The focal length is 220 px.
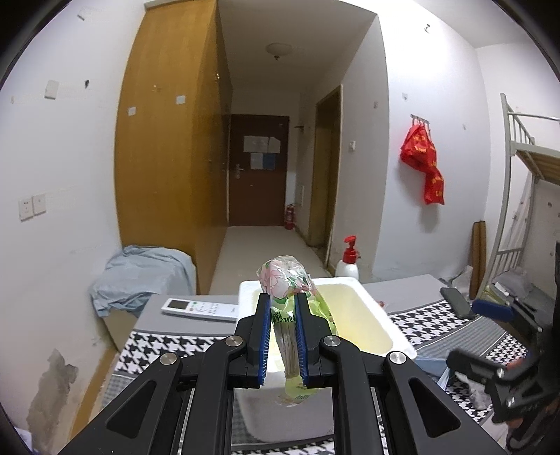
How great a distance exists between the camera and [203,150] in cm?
150.9

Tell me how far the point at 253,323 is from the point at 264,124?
3942 millimetres

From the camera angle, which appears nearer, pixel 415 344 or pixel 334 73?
pixel 415 344

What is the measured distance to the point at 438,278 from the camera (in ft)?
5.603

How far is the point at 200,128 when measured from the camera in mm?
1323

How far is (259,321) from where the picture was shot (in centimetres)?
9.5

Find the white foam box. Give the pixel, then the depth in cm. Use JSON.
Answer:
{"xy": [391, 336], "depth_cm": 19.3}

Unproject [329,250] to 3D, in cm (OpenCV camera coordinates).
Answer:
(52.9, 7.2, 235.0)

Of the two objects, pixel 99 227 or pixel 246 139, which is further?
pixel 246 139

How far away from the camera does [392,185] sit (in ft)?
4.317

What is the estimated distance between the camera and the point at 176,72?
0.933 meters

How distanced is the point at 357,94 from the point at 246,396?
208.8cm

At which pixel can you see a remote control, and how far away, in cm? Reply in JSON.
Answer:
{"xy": [199, 308], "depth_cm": 45.2}

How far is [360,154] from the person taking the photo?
161.3 centimetres

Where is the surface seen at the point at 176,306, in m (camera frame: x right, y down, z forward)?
(-0.247, 0.148, 0.447)

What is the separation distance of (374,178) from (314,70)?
2.093 m

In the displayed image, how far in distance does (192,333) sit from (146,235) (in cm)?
117.8

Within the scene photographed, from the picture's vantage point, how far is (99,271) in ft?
3.143

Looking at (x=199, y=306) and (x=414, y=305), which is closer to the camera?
(x=199, y=306)
